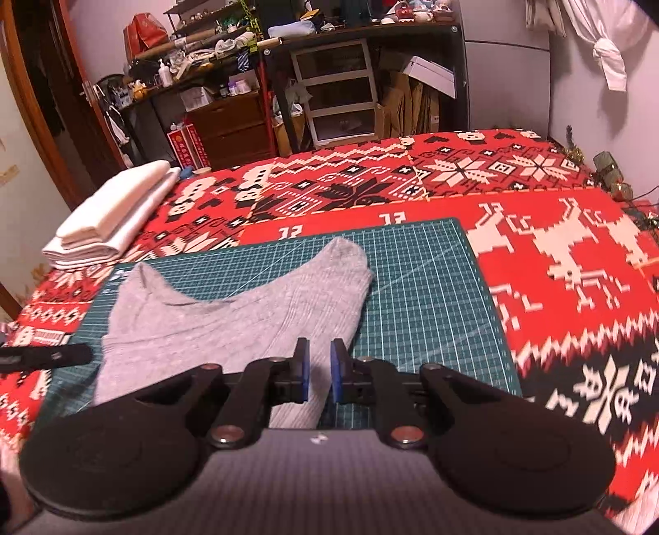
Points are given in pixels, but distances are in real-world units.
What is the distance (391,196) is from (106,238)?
41.4 centimetres

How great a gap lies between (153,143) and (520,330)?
2.687 meters

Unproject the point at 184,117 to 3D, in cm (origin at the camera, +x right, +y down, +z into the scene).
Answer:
(-93.4, -108.1, 179.7)

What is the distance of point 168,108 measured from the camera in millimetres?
1928

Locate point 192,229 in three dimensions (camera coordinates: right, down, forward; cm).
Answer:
(-17.8, -6.0, 40.5)

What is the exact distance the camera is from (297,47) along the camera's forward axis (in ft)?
4.041

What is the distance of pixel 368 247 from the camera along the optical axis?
0.289m

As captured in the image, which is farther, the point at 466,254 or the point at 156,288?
the point at 156,288

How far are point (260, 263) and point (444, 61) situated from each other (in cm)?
158.3

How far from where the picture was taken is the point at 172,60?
4.742 feet

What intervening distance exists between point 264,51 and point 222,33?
53.6cm

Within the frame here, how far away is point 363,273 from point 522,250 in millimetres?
157

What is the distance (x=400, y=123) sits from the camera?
58.16 inches

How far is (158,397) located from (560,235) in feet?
1.130

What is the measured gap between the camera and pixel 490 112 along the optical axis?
48.38 inches

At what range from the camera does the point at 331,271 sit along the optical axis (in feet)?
0.818

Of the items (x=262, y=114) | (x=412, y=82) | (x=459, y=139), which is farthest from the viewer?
(x=262, y=114)

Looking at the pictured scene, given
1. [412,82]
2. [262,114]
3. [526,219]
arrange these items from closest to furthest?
[526,219] < [412,82] < [262,114]

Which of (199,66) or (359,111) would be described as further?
(359,111)

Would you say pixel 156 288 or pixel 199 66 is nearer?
pixel 156 288

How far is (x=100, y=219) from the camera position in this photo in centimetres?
36.8

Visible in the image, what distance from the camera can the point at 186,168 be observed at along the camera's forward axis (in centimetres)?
193.8

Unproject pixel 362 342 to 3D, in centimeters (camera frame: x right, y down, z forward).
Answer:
(3.2, 5.1, 21.5)
